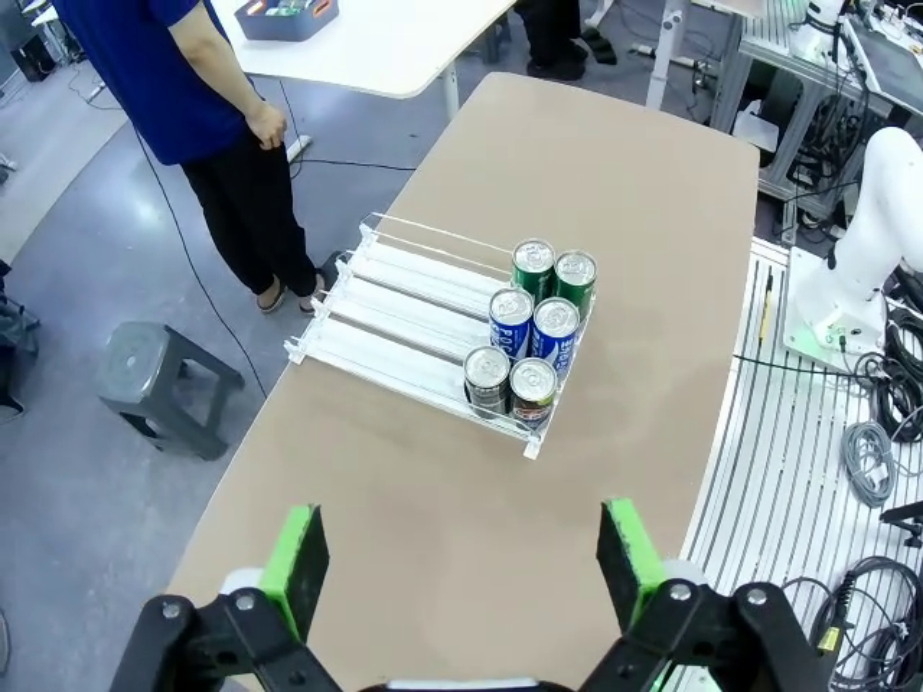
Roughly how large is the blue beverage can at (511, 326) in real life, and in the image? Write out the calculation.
Physical span ≈ 8.8 cm
Opposite edges: (511, 287), (511, 358)
Span in the image = 358 - 287 = 71 px
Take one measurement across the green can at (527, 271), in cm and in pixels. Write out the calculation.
Physical span ≈ 4.8 cm
Opposite edges: (512, 271), (553, 271)
Span in the image = 553 - 512 = 41 px
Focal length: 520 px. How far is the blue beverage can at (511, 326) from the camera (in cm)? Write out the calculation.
Distance = focal length × physical span / span in the image = 520 × 8.8 / 71 = 64.5 cm
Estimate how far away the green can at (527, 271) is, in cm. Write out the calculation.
Distance = focal length × physical span / span in the image = 520 × 4.8 / 41 = 60.9 cm
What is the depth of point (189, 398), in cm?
168.1
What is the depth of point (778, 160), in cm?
165.0
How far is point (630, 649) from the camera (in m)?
0.080
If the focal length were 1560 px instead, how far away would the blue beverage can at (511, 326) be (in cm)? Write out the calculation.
Distance = focal length × physical span / span in the image = 1560 × 8.8 / 71 = 193.4 cm
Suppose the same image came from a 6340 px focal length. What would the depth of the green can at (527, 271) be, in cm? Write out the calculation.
Distance = focal length × physical span / span in the image = 6340 × 4.8 / 41 = 742.2 cm
